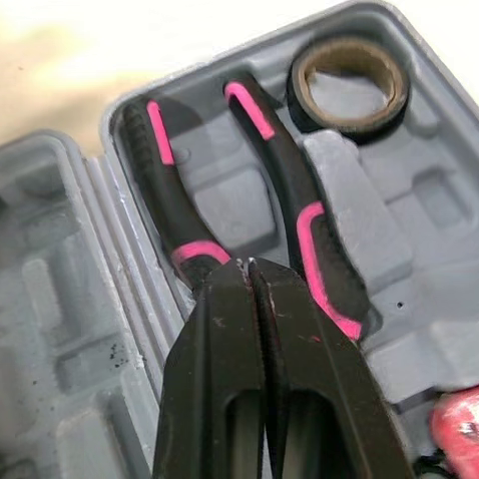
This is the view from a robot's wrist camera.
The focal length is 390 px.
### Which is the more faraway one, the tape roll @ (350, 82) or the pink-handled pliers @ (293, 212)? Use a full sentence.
Between the tape roll @ (350, 82) and the pink-handled pliers @ (293, 212), the greater distance from the camera belongs to the tape roll.

